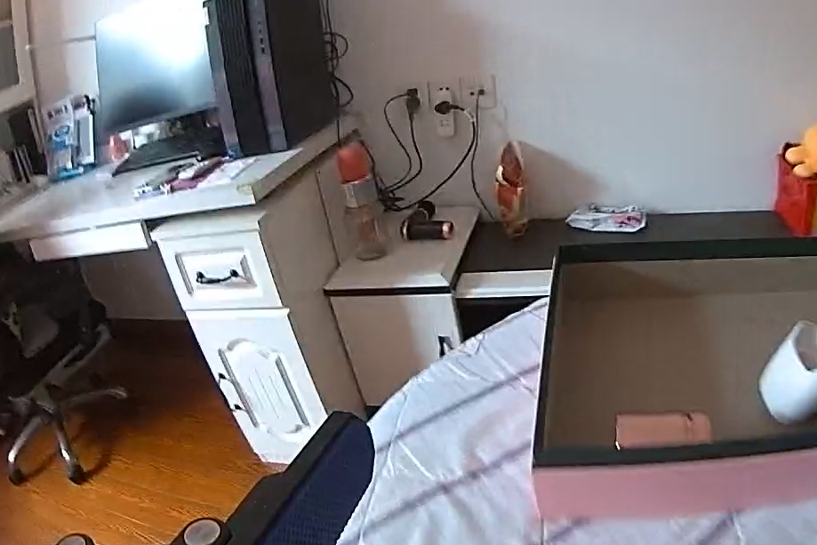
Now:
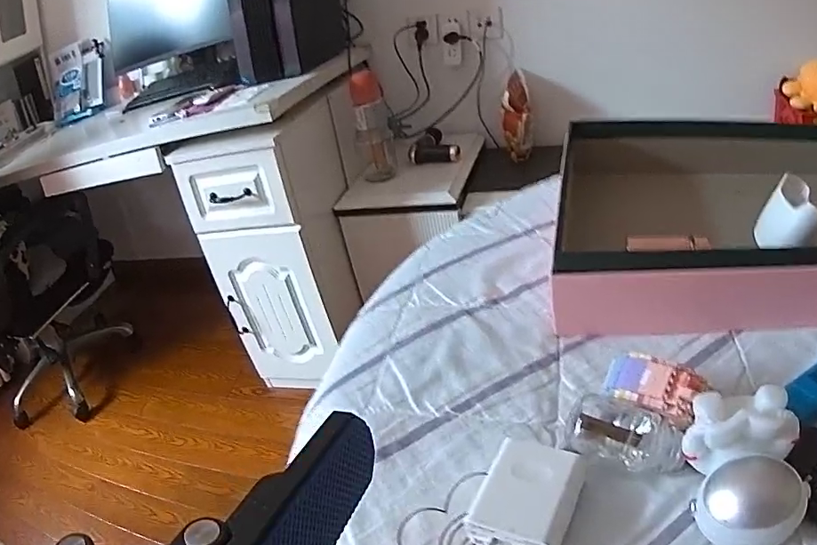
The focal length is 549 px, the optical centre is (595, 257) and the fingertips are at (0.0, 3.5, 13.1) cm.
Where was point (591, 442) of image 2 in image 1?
out of view
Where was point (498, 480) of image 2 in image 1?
out of view
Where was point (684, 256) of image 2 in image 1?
[680, 451]
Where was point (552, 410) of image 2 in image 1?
out of view
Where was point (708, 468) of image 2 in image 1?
out of view
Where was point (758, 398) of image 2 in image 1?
out of view
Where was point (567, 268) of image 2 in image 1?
[549, 463]
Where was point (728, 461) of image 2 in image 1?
out of view
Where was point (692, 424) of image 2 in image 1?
out of view
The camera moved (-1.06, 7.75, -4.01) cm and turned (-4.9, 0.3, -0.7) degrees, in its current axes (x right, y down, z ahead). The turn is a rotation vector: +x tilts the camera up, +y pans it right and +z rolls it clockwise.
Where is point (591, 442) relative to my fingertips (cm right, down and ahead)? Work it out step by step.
Match in image 1: out of view, so can't triangulate
Estimated depth ≈ 24.5 cm
Right of the camera ≈ -0.2 cm
Down from the camera ≈ 8.6 cm
From the fingertips = (right, down, depth) − fingertips = (-0.2, 8.6, 24.5) − (0.0, 3.5, 13.1) = (-0.2, 5.1, 11.4) cm
Between the fingers? no
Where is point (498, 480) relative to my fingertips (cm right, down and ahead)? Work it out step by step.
Match in image 1: out of view, so can't triangulate
Estimated depth ≈ 22.4 cm
Right of the camera ≈ -4.2 cm
Down from the camera ≈ 9.8 cm
From the fingertips = (right, down, depth) − fingertips = (-4.2, 9.8, 22.4) − (0.0, 3.5, 13.1) = (-4.2, 6.3, 9.3) cm
Between the fingers? no
